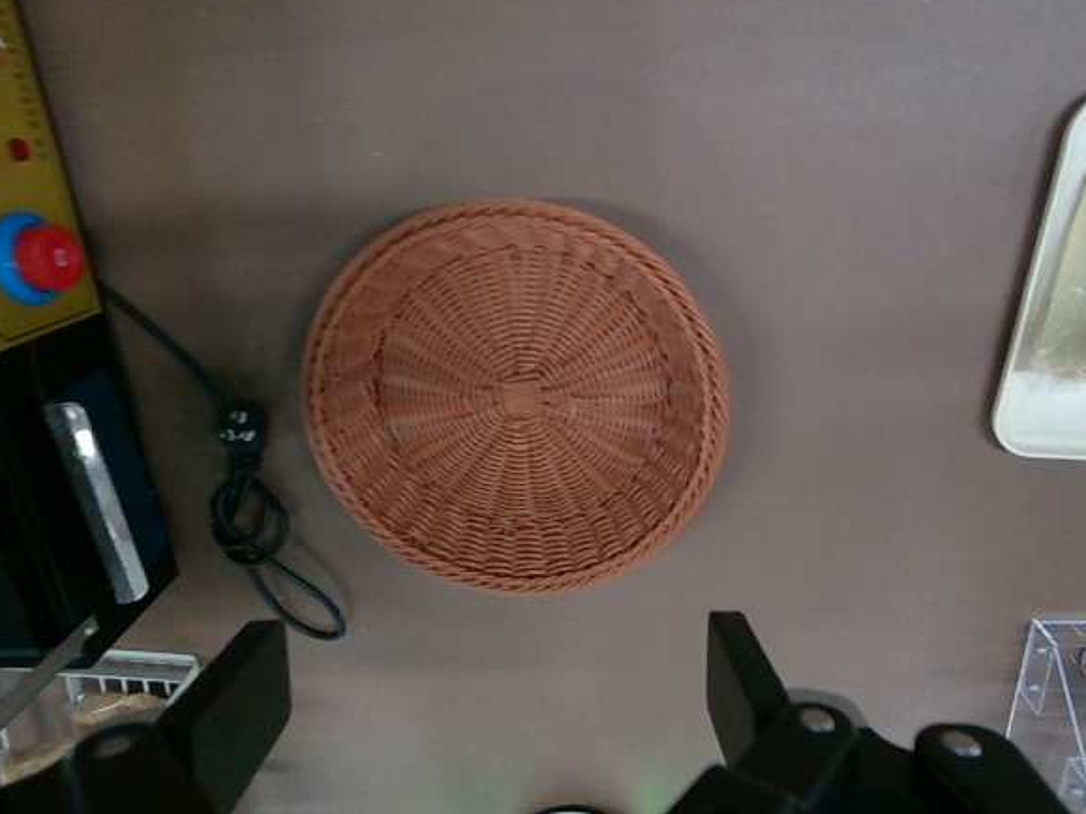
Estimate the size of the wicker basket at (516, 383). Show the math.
Real size ~ 28.9 cm
Edge pixels: (304, 396), (726, 396)
Size in the image = 726 - 304 = 422 px
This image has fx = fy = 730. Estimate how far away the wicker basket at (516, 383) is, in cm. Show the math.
Depth = focal length * real size / size in the image = 730 * 28.9 / 422 = 50.0 cm
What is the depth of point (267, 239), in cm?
51.5
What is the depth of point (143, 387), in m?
0.555
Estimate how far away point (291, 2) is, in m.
0.462
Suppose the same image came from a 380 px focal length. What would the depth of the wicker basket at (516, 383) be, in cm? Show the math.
Depth = focal length * real size / size in the image = 380 * 28.9 / 422 = 26.0 cm
